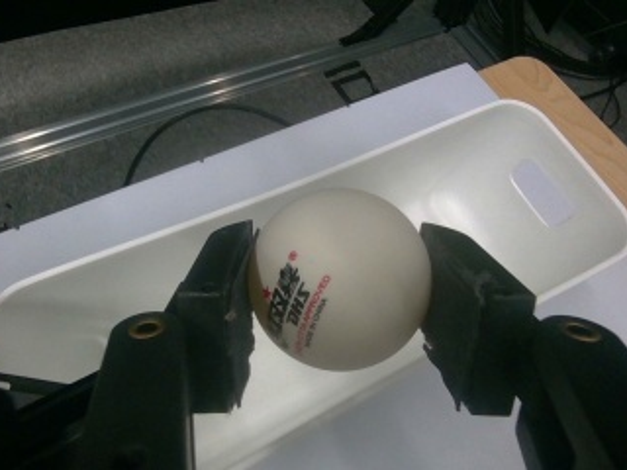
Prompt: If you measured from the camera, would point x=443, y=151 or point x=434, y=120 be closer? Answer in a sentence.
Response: Point x=443, y=151 is in front.

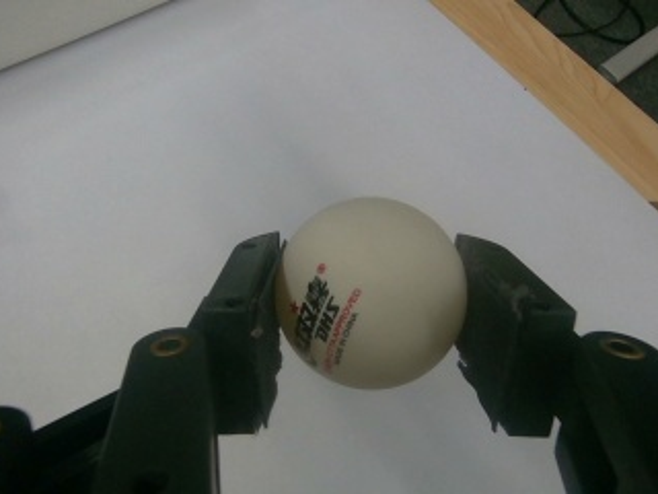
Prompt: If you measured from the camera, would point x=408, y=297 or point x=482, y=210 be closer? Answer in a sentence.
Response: Point x=408, y=297 is in front.

